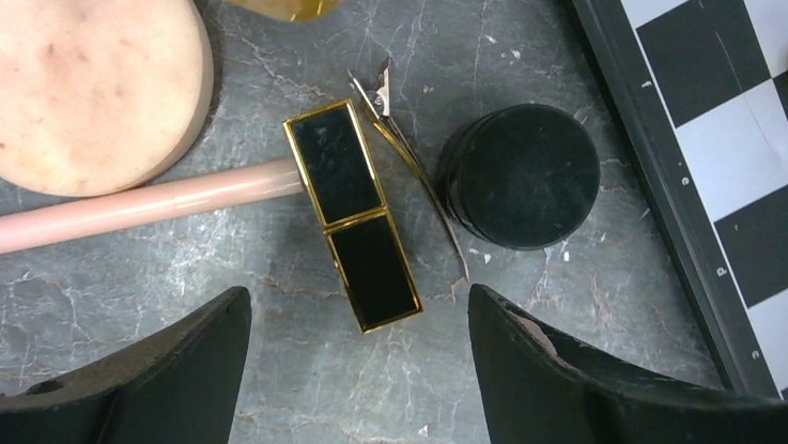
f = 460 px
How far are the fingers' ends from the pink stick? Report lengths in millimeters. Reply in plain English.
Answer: The pink stick is 98mm away.
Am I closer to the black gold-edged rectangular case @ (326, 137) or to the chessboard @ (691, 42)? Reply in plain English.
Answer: That would be the black gold-edged rectangular case.
